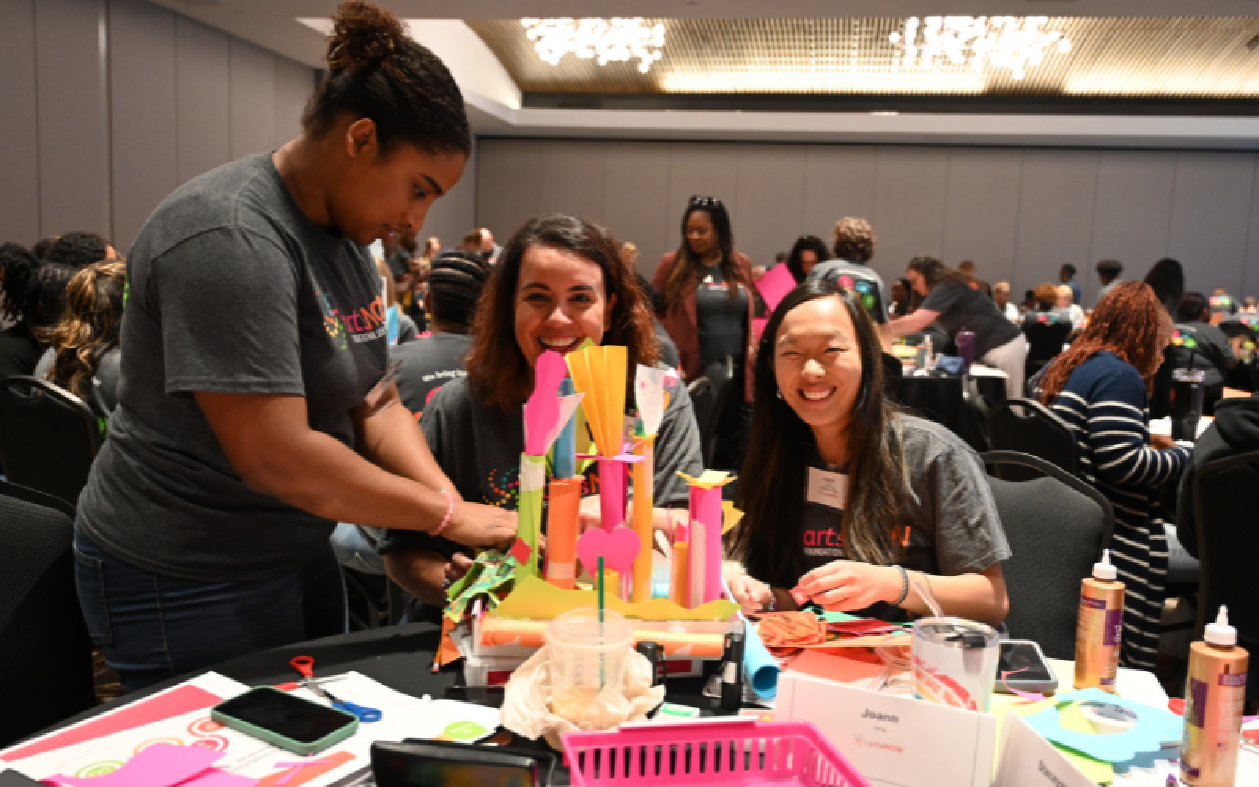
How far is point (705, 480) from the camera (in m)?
1.207
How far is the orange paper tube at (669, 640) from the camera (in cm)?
117.6
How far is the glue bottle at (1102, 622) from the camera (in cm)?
123.8
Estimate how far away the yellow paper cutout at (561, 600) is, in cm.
117.4
